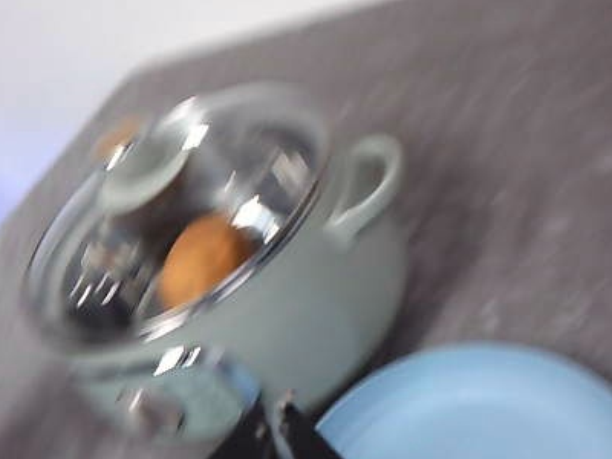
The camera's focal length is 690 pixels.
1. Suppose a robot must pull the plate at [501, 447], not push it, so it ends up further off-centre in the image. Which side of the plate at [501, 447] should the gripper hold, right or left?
right
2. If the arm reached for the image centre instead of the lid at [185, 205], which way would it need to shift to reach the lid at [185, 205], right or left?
left
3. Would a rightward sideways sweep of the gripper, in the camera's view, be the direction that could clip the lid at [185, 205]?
no
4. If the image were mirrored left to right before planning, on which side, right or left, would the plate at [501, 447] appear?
left
